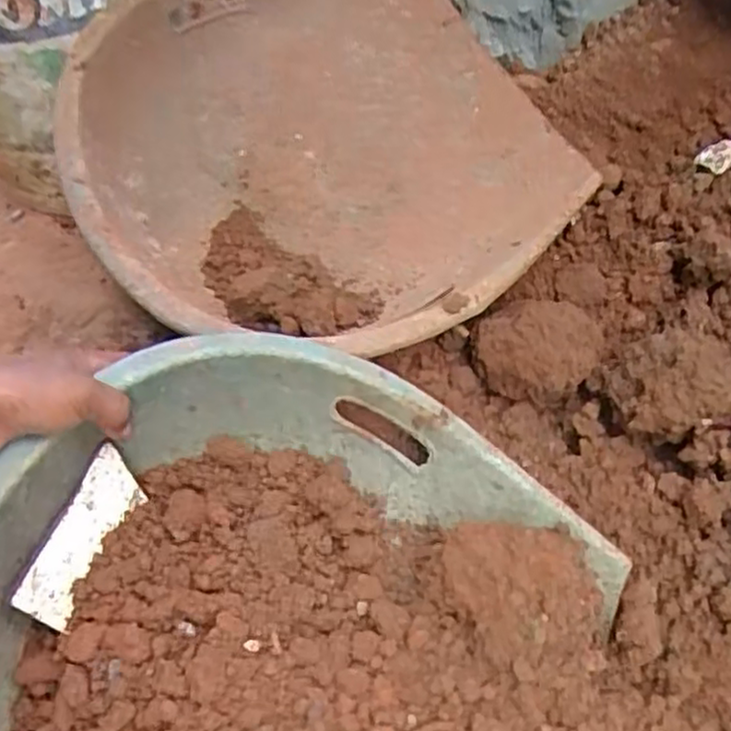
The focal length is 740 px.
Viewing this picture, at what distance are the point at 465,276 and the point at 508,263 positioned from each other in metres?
0.044

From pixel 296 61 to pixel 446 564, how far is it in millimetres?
521

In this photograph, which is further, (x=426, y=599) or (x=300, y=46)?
(x=300, y=46)

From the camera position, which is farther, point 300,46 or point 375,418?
point 300,46

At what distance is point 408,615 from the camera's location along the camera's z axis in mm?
497

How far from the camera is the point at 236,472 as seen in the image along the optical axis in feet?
1.840

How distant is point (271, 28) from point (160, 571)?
53.8 cm

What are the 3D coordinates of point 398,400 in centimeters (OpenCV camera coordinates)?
(2.5, 2.7, 55.7)

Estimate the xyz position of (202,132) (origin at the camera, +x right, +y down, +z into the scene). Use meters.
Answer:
(-0.167, -0.238, 0.753)

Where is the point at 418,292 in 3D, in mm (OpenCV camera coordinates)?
(47, -65, 665)

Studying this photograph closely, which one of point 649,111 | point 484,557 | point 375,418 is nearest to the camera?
point 484,557

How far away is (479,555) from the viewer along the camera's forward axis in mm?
489

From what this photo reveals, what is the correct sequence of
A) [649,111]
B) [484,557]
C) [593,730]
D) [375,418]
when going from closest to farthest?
[593,730], [484,557], [375,418], [649,111]

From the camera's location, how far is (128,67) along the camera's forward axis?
2.283 feet

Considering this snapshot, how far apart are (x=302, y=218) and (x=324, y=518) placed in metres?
0.326

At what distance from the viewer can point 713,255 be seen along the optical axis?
23.69 inches

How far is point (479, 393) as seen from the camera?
0.635m

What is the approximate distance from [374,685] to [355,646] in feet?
0.091

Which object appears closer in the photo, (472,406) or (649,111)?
(472,406)

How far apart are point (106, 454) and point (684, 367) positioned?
0.415 meters

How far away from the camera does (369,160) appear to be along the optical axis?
73.2 cm

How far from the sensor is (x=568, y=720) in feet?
1.447

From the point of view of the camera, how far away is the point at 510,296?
66.3 cm
